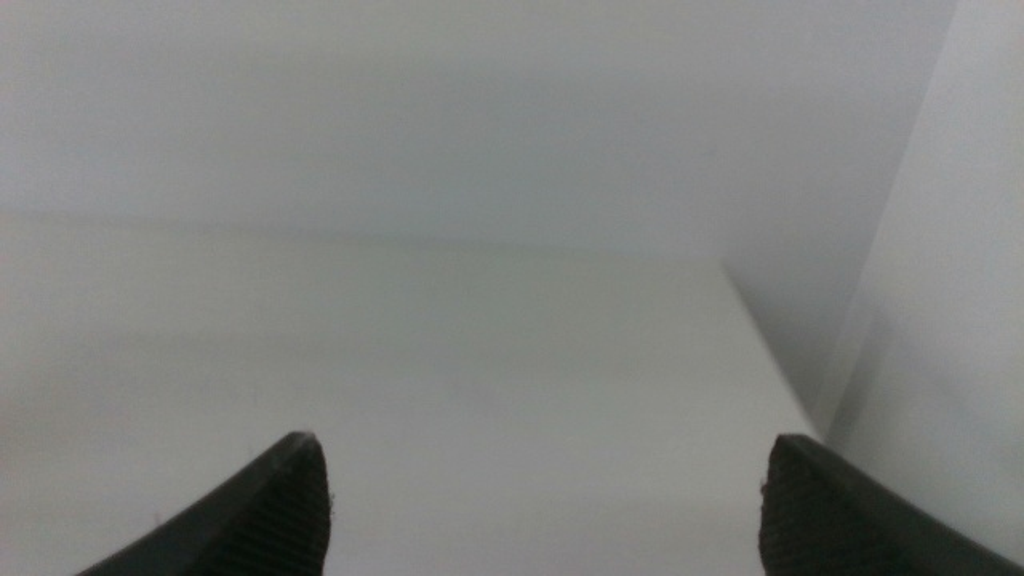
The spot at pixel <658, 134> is 4 inches above the table.
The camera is 11 inches above the table.
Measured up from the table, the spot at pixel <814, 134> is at 5 inches.
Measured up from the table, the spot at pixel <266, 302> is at 0 inches.
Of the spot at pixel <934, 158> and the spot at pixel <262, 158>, the spot at pixel <934, 158> is higher.
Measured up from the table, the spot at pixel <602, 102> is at 5 inches.
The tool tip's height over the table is 8 inches.
